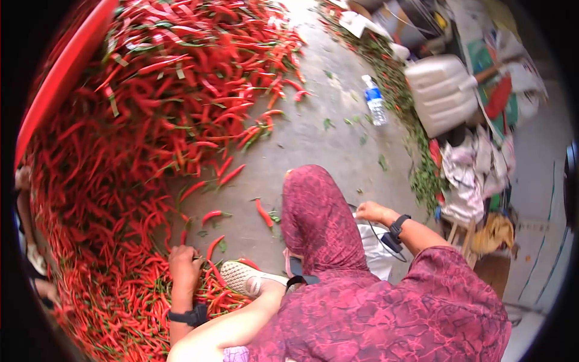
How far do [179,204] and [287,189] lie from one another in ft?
0.957

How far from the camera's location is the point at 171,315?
269mm

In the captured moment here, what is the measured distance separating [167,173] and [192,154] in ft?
0.298

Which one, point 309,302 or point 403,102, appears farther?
point 403,102

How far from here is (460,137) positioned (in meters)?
0.707

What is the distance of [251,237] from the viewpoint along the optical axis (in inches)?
19.50

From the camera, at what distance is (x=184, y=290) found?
30.8 cm

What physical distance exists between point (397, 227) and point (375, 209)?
0.092 metres

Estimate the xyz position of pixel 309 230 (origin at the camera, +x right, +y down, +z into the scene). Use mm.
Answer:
(31, 102, 422)

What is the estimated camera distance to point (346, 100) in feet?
2.002

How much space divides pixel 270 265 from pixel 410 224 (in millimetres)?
408

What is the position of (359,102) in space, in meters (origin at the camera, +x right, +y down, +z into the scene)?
(0.239, -0.319, 0.627)

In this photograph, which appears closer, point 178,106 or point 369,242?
point 178,106

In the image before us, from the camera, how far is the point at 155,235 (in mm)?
379

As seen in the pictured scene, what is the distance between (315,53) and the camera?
0.554 m

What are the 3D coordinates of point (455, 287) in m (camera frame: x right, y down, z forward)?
(0.187, 0.119, 0.131)

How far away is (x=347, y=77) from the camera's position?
23.98 inches

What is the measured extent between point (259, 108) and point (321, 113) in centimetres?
20.6

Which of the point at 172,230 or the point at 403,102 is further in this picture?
the point at 403,102

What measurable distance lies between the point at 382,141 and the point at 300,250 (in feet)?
1.793

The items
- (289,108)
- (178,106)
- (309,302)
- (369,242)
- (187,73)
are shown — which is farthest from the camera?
(369,242)

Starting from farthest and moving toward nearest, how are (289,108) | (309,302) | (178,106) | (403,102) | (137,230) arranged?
(403,102) → (289,108) → (137,230) → (178,106) → (309,302)

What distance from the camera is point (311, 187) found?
421mm
